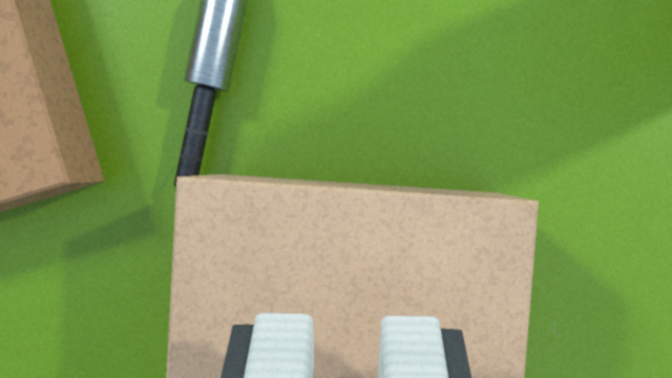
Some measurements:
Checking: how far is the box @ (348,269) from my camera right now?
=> Close to 12.3 cm.
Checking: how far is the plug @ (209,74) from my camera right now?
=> Close to 15.1 cm.
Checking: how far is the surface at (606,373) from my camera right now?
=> Close to 16.1 cm.
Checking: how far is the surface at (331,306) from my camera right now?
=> Close to 12.3 cm.
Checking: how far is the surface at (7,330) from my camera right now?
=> Close to 16.9 cm.
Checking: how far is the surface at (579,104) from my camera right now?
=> Close to 15.8 cm.
